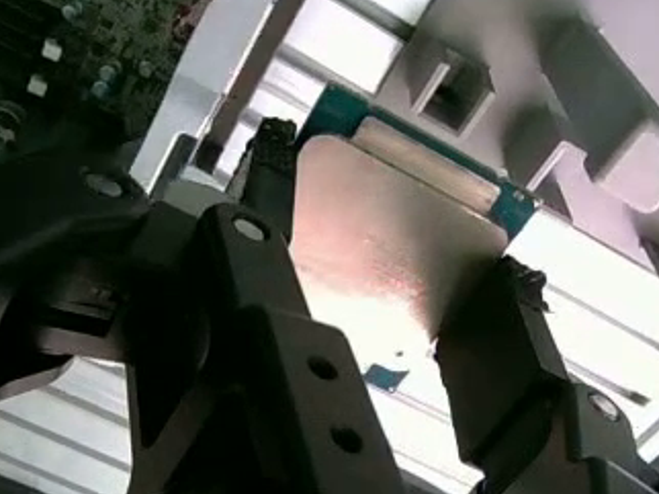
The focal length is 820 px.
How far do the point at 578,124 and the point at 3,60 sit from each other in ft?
0.895

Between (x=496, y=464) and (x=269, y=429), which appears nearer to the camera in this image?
(x=269, y=429)

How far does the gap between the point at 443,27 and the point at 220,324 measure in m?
0.336

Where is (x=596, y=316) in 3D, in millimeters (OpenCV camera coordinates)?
(161, 42, 489)

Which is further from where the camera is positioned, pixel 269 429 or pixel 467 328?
pixel 467 328

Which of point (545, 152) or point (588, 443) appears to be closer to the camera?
point (588, 443)

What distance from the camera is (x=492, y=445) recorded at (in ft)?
0.431

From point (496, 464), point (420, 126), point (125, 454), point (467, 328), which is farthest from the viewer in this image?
point (125, 454)

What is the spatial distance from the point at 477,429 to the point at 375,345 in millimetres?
31

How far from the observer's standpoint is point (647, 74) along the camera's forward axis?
16.02 inches

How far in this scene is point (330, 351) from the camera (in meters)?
0.088

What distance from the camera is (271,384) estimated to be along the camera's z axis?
0.080m

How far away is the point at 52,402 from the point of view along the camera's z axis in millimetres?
546

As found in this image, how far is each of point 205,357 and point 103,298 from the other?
0.016 m

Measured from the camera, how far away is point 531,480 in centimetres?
11.1

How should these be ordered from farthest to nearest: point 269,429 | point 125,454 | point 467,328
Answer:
point 125,454 > point 467,328 > point 269,429

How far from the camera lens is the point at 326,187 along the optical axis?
0.142 m

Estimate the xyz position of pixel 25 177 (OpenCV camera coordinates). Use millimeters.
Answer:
(-37, -8, 98)

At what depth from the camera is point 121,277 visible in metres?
0.102

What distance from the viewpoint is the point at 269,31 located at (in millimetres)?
389

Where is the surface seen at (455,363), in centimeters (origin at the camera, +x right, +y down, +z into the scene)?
(2.3, 2.2, 14.9)

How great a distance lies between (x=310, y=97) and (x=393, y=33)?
0.054 meters
